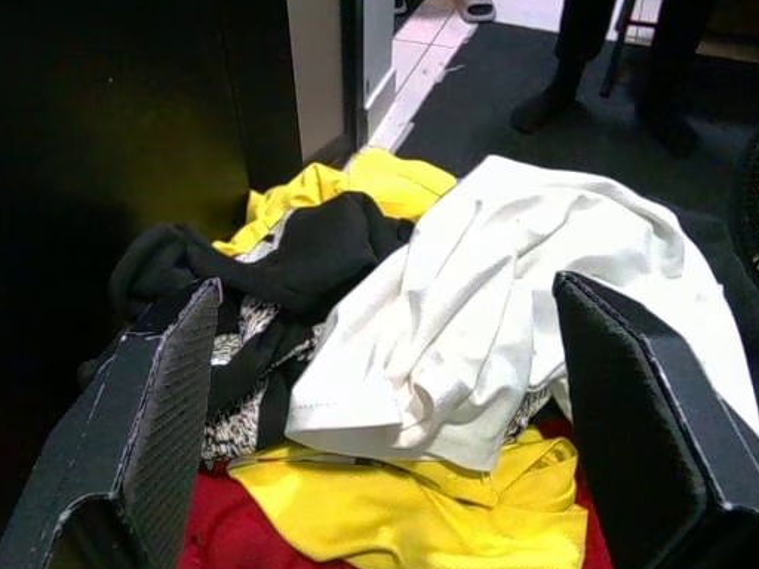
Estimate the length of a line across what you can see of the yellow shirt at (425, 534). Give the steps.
Actual span ≈ 14.8 cm
Endpoints: (291, 544), (586, 524)
Apparent span = √((586 - 291)² + (544 - 524)²) = 296 px
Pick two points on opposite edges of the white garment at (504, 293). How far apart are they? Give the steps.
Actual span ≈ 12.8 cm
Endpoints: (486, 159), (520, 406)
Apparent span = √((520 - 486)² + (406 - 159)²) = 249 px
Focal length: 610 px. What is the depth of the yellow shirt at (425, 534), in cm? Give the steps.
Depth = focal length × actual span / apparent span = 610 × 14.8 / 296 = 30.5 cm
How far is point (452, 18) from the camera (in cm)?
173.7
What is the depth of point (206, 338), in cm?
10.6
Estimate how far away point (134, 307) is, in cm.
31.5
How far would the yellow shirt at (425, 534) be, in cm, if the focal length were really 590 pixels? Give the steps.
Depth = focal length × actual span / apparent span = 590 × 14.8 / 296 = 29.5 cm
